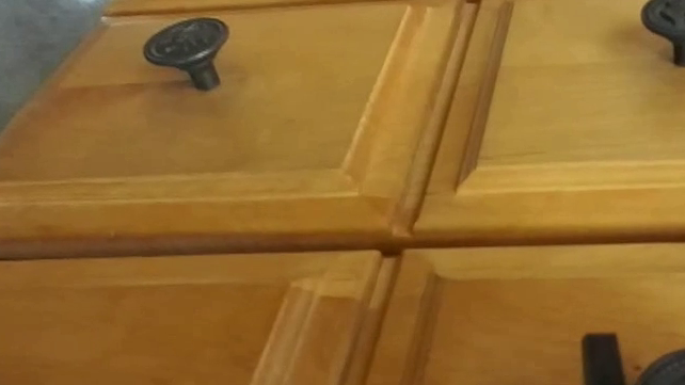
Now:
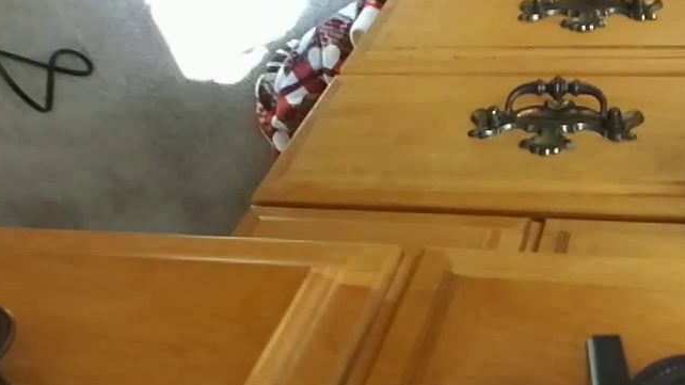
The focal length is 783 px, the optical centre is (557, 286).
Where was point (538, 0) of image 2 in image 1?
out of view
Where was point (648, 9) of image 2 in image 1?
out of view
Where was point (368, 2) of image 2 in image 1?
out of view
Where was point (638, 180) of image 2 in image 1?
out of view
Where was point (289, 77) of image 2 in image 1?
out of view
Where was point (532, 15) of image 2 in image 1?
out of view
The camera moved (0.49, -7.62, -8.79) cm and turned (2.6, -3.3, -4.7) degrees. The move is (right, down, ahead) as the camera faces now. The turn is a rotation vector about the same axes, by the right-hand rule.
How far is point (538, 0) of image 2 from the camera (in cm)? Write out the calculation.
Match in image 1: out of view, so can't triangulate
Depth ≈ 58.7 cm
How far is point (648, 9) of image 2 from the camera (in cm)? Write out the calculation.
Match in image 1: out of view, so can't triangulate
Depth ≈ 57.6 cm
